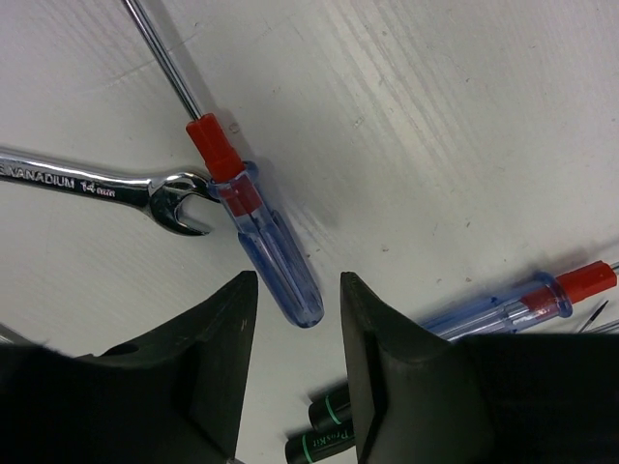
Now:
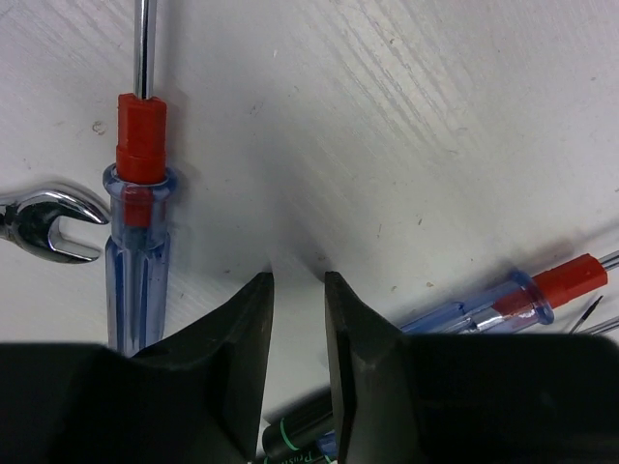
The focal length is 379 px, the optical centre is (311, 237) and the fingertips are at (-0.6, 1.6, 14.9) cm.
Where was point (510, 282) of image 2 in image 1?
[535, 281]
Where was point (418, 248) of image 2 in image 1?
[463, 247]
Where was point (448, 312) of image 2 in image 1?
[481, 304]
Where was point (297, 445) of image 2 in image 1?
[341, 419]
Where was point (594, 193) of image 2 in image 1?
[606, 212]
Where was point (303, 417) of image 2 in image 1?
[347, 394]
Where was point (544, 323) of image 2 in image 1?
[563, 316]
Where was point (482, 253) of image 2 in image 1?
[513, 256]
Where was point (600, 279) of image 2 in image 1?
[611, 281]
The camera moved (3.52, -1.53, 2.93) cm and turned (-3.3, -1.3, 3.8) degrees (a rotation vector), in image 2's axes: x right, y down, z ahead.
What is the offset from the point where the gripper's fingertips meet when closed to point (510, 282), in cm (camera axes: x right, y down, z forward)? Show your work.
In image 1: (535, 281)
Lens distortion: small
Without the rotation = (535, 281) rotated by (3.3, 1.3, -3.8) degrees = (548, 244)
Disparity in x = 548 - 510 = 38 px
Pixels from centre = 548 - 311 = 237 px
Depth = (focal length * move right - pixels from centre * move ahead) / disparity = (379 * 3.52 - 237 * 2.93) / 38 = (1334.08 - 694.41) / 38 = 639.67 / 38 = 16.8 cm
Right of the camera = (x - centre x) * depth / focal length = (510 - 311) * 16.8 / 379 = 8.8 cm
Down from the camera = (y - centre y) * depth / focal length = (282 - 237) * 16.8 / 379 = 2.0 cm
From the fingertips = (right, down, depth) - fingertips = (8.8, 2.0, 16.8) - (-0.6, 1.6, 14.9) = (9.4, 0.4, 1.9) cm
Between the fingers? no
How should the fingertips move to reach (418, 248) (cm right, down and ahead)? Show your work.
In image 1: (463, 247)
Lens distortion: small
Without the rotation = (463, 247) rotated by (3.3, 1.3, -3.8) degrees = (473, 215)
Disparity in x = 473 - 418 = 55 px
Pixels from centre = 473 - 311 = 162 px
Depth = (focal length * move right - pixels from centre * move ahead) / disparity = (379 * 3.52 - 162 * 2.93) / 55 = (1334.08 - 474.66) / 55 = 859.42 / 55 = 15.6 cm
Right of the camera = (x - centre x) * depth / focal length = (418 - 311) * 15.6 / 379 = 4.4 cm
Down from the camera = (y - centre y) * depth / focal length = (248 - 237) * 15.6 / 379 = 0.5 cm
From the fingertips = (right, down, depth) - fingertips = (4.4, 0.5, 15.6) - (-0.6, 1.6, 14.9) = (5.0, -1.1, 0.7) cm
Between the fingers? maybe
